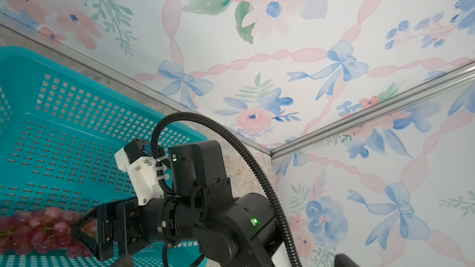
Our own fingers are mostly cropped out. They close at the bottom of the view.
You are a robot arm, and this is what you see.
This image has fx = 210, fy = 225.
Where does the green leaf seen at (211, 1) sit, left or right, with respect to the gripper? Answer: left
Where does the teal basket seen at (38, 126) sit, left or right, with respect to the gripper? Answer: left
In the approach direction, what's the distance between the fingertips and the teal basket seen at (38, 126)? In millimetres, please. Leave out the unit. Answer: 255
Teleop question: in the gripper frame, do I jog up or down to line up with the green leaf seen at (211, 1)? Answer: up
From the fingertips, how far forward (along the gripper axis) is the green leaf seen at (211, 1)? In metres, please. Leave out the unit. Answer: 0.392
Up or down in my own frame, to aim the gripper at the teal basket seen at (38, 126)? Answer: down
